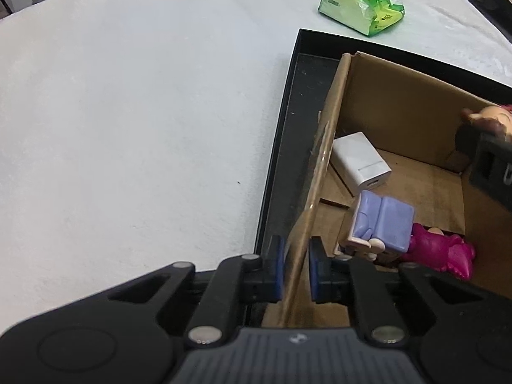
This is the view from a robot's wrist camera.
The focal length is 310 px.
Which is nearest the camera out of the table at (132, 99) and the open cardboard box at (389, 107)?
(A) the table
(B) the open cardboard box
B

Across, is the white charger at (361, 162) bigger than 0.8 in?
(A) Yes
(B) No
A

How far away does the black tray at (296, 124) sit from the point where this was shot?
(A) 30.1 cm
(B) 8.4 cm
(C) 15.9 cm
A

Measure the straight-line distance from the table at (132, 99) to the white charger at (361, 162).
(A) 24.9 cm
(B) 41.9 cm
A

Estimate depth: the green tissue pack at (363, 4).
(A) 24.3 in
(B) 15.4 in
B

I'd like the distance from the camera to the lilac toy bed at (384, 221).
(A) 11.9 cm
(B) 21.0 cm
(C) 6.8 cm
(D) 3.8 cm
B

